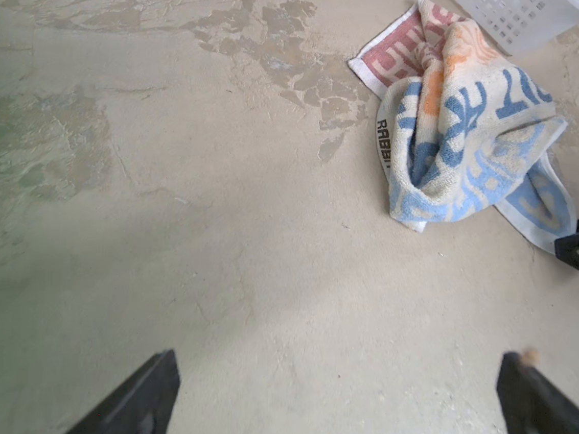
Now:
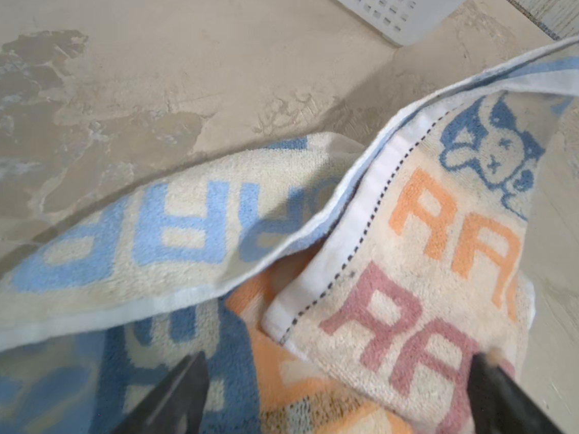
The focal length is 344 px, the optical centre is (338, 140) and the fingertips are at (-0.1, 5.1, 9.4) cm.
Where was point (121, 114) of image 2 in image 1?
[329, 53]
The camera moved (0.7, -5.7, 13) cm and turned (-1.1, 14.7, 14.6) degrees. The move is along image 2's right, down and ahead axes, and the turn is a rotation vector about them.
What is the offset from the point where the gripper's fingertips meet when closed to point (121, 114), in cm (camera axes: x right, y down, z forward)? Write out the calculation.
In image 1: (329, 53)
Lens distortion: small
Without the rotation = (329, 53) rotated by (1.1, -14.7, -14.6) degrees = (214, 58)
Shift in x = 214 - 121 = 93 px
Pixels from centre = 214 - 338 = -124 px
Depth = (focal length * move right - pixels from centre * move ahead) / shift = (344 * 0.7 - (-124) * 13) / 93 = (240.8 - (-1612)) / 93 = 1852.8 / 93 = 19.9 cm
Right of the camera = (x - centre x) * depth / focal length = (121 - 338) * 19.9 / 344 = -12.6 cm
Down from the camera = (y - centre y) * depth / focal length = (114 - 140) * 19.9 / 344 = -1.5 cm
Offset = (right, down, depth) - fingertips = (-12.6, -1.5, 19.9) - (-0.1, 5.1, 9.4) = (-12.5, -6.6, 10.5) cm
Between the fingers? no
